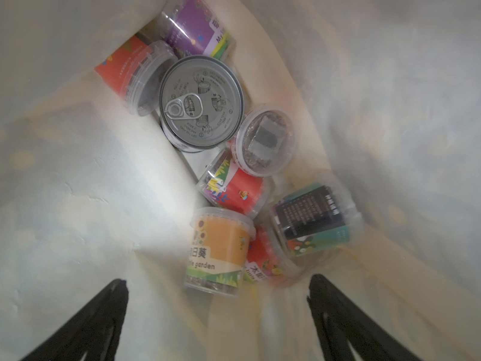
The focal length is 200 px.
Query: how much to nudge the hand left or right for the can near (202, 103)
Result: left by 1.7 centimeters
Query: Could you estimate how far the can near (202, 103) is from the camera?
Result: about 18.0 centimeters
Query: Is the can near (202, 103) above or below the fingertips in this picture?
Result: above
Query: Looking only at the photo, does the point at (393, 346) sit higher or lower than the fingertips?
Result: lower
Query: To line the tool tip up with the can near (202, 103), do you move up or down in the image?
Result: up
